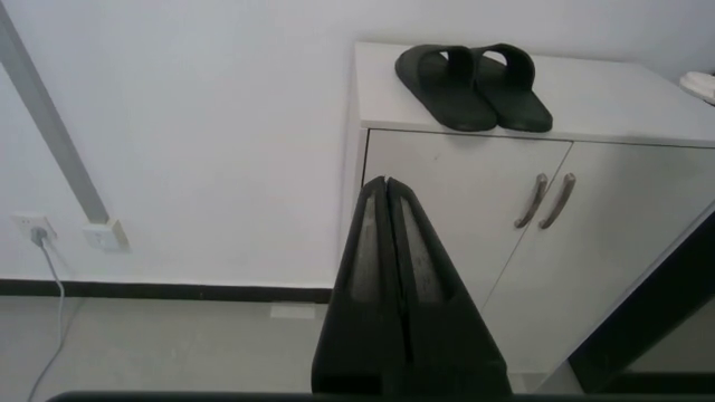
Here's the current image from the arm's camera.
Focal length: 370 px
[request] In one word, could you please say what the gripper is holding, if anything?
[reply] Nothing
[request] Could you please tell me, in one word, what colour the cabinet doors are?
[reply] White
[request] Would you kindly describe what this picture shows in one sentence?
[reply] A closed black gripper points towards a cabinet with a pair of dark slippers on top, beside a plain wall with sockets and a plugged-in cable.
[request] How far from the camera would you say pixel [455, 74] is? In millimeters, please. Return JSON.
[reply] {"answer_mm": 490}
[request] Estimate the real-world distance between pixel [168, 116] and the door handle at [534, 202]. In millimeters, please. Return JSON.
[reply] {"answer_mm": 700}
[request] Report the depth value at the door handle at [534, 202]. In millimeters, please. Return JSON.
[reply] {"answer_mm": 513}
